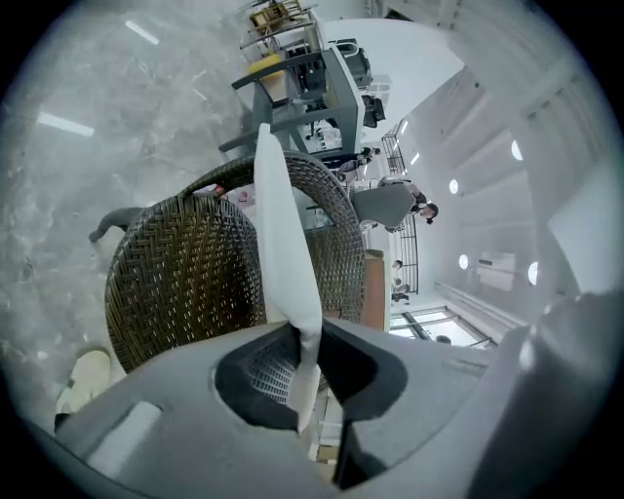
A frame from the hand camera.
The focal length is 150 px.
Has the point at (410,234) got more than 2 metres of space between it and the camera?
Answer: Yes
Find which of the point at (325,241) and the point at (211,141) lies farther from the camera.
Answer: The point at (211,141)
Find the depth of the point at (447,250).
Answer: About 4.61 metres
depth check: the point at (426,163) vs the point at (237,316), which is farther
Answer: The point at (426,163)
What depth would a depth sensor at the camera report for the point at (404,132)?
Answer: About 4.96 metres
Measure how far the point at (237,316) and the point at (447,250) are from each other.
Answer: About 7.07 metres
